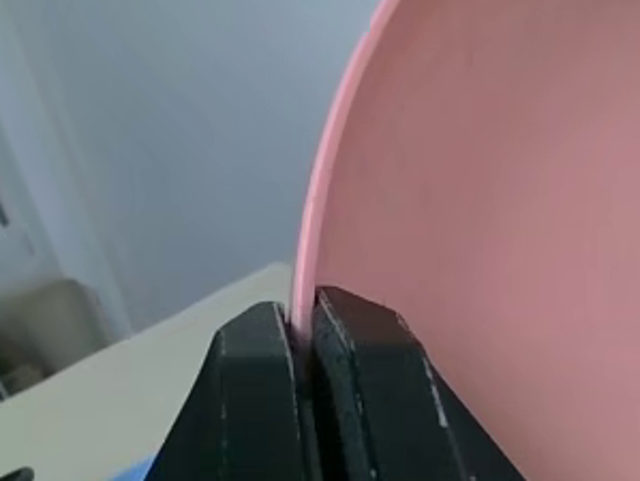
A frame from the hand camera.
**Question:** How far back from the lens is the surface at x=352, y=212? Answer in centimetres.
**Answer:** About 10.9 centimeters.

**Question:** Between the surface at x=551, y=125 and the surface at x=386, y=174, which is further from where the shot was taken?
**Answer:** The surface at x=551, y=125.

**Question:** Determine the distance from the surface at x=578, y=422 to the surface at x=386, y=174. Answer in centimetres.
**Answer:** About 4.9 centimeters.

**Question:** Could you work out the distance between the surface at x=523, y=249 and the surface at x=551, y=125? Answer in centimetres.
**Answer:** About 2.1 centimeters.

